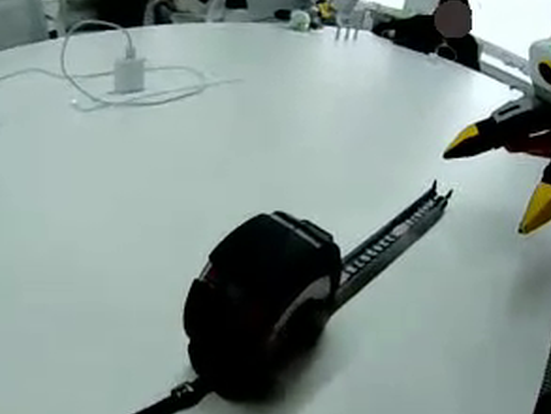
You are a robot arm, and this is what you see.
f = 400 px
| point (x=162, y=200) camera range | 33.2 centimetres |
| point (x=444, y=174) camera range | 49.2 centimetres |
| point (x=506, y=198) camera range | 47.4 centimetres |
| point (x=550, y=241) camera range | 40.1 centimetres |
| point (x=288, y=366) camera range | 21.6 centimetres |
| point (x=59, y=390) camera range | 17.2 centimetres |
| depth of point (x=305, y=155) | 45.4 centimetres |
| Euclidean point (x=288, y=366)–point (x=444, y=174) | 37.5 centimetres |
